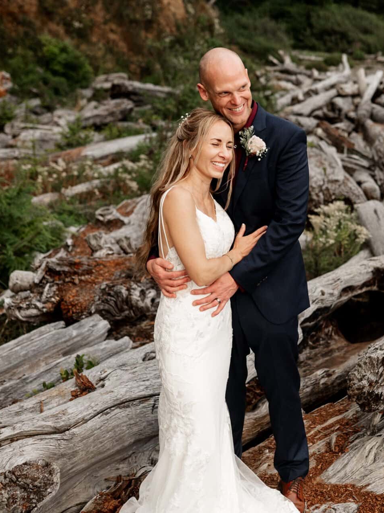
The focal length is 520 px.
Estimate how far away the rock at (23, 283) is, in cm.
519.5
